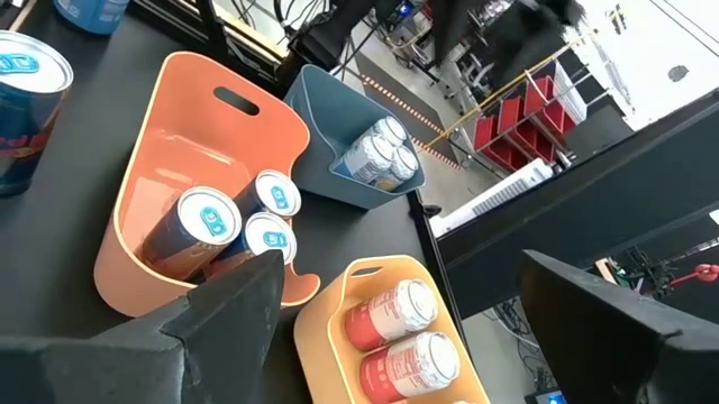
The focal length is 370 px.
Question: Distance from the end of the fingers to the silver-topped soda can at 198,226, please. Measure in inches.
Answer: ~8.3 in

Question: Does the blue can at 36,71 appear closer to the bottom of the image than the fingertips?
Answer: no

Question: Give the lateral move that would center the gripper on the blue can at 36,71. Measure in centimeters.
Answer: 23.5 cm to the left

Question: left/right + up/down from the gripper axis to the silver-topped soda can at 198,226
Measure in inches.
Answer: 5.3 in to the left, 2.2 in down

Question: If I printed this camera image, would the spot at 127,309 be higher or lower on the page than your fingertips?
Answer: lower

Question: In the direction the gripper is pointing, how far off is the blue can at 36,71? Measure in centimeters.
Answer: ~16.9 cm

